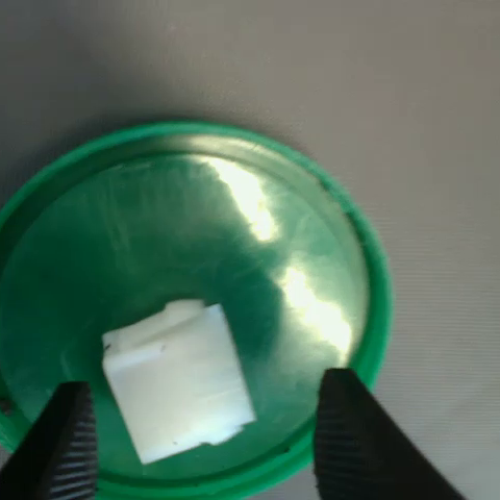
Q1. Depth to the lid at (122, 240), please. Tell me briefly.
A1. Close to 124 mm.

Q2. How far off is the white terminal at (177, 380) from the grey mat at (425, 94)? Tell me briefly.
A2. approx 73 mm

Q3. Tell me if the white terminal at (177, 380) would slide into a 59 mm opening without touching the sides. Write 1 for yes and 0 for no.
A3. 1

Q4. What's the z-distance of the white terminal at (177, 380) from the camera? Tell me briefly.
A4. About 126 mm from the camera.

Q5. Give me the depth of the grey mat at (425, 94). Tell me briefly.
A5. It's roughly 122 mm from the lens.

